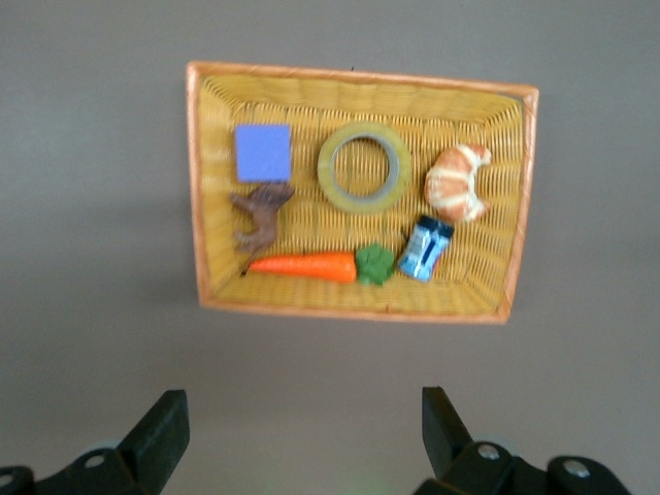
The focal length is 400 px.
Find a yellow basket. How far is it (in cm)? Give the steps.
Position in the image: (436, 113)
Opposite edges: (191, 184), (528, 207)
Apparent size = √((528 − 191)² + (207 − 184)²) = 338 px
True size ≈ 39.1 cm
Distance = focal length × true size ÷ apparent size = 400 × 39.1 ÷ 338 = 46.3 cm
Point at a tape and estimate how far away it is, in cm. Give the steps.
Position in the image: (399, 160)
Opposite edges: (318, 168), (410, 168)
Apparent size = 410 − 318 = 92 px
True size ≈ 11.3 cm
Distance = focal length × true size ÷ apparent size = 400 × 11.3 ÷ 92 = 49.1 cm
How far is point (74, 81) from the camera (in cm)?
48.7
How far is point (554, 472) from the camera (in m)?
0.095
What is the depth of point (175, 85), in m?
0.490
